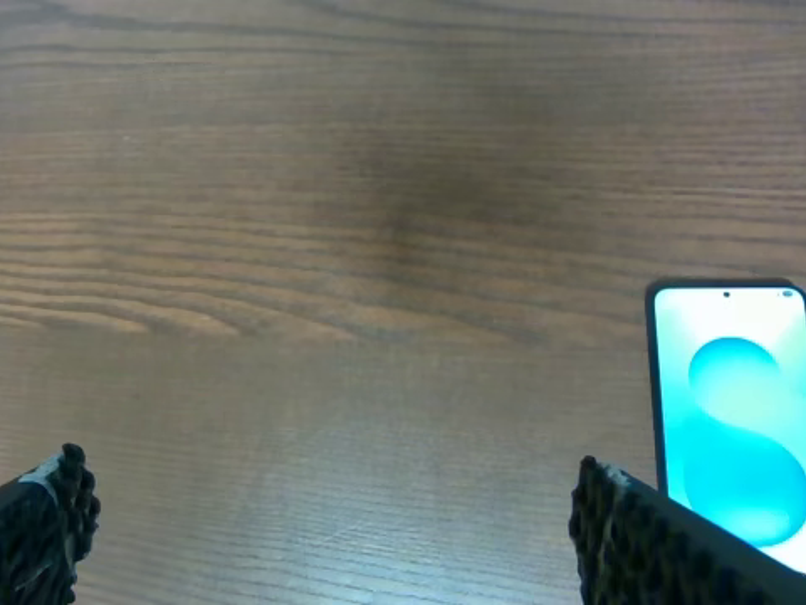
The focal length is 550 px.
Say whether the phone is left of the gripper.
No
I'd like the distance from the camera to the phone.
Roughly 26.8 centimetres
